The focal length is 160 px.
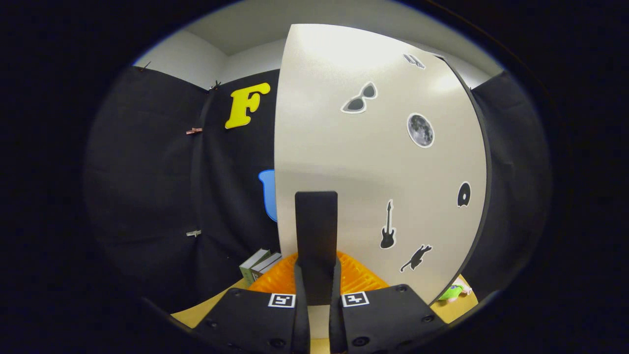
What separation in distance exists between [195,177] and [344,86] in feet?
2.866

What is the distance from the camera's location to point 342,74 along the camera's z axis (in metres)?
0.142

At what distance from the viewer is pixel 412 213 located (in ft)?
0.523

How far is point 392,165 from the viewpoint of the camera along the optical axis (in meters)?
0.154

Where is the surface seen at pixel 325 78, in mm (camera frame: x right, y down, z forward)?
(7, -135, 144)

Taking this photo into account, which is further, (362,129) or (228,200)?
(228,200)

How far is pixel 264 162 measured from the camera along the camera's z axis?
681 mm

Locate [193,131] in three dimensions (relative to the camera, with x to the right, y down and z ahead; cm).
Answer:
(-70.1, -33.8, 65.8)

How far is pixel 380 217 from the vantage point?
160 mm

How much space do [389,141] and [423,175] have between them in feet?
0.195

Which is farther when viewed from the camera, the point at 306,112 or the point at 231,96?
the point at 231,96

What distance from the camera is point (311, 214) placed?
112mm

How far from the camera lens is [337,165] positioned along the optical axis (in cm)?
15.5

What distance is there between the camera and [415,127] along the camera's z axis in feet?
0.485

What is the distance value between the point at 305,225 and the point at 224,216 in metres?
0.785

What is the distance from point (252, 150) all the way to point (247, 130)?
120 millimetres

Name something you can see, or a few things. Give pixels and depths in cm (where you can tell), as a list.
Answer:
- cabinet door (373, 162): 15.5 cm
- black cloth wall (157, 197)
- yellow table (204, 309)
- small green toy (451, 292)
